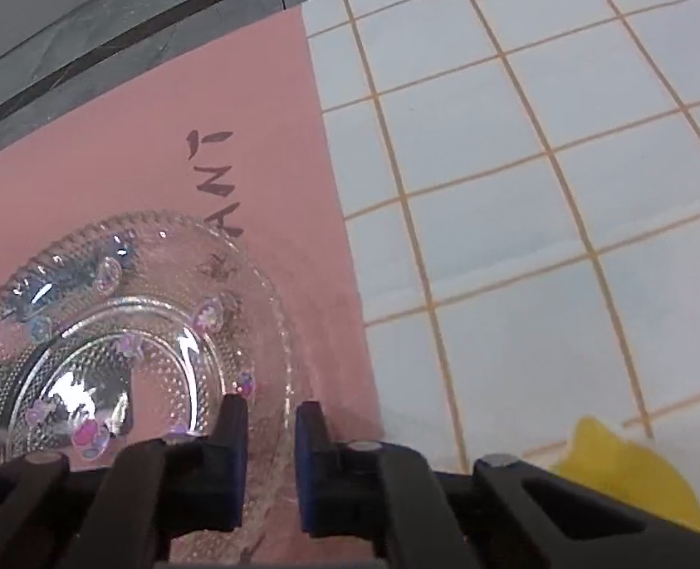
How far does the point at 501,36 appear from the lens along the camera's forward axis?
21.1cm

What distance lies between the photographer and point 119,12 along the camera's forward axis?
1.085m

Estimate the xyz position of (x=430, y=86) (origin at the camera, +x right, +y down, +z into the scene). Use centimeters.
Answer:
(3.0, -6.9, 21.2)

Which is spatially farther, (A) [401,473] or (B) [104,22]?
(B) [104,22]

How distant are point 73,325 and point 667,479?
20.2 cm

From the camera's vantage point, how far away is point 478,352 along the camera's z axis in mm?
168

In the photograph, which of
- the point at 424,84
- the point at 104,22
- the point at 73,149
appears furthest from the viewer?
the point at 104,22

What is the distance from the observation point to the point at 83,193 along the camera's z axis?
25.3 centimetres

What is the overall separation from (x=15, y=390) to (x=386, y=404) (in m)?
0.137

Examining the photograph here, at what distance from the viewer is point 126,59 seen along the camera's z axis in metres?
0.996

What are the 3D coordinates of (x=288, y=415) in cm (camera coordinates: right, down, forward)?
(-1.7, 3.7, 17.4)

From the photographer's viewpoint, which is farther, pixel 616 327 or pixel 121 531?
pixel 616 327

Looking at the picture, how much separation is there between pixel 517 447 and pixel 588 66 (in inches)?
5.04

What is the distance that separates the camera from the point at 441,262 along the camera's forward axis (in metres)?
0.183

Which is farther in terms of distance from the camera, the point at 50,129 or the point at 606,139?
the point at 50,129

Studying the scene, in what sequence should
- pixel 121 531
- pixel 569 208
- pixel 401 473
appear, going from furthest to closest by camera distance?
pixel 569 208, pixel 401 473, pixel 121 531

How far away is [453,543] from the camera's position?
69mm

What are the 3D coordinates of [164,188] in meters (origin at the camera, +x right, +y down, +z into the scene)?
(-0.072, -0.038, 0.235)

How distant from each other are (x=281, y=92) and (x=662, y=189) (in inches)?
5.74

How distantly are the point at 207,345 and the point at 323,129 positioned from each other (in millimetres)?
88

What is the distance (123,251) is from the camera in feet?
0.731

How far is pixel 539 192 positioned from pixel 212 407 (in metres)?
0.118

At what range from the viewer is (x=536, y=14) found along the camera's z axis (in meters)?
0.210
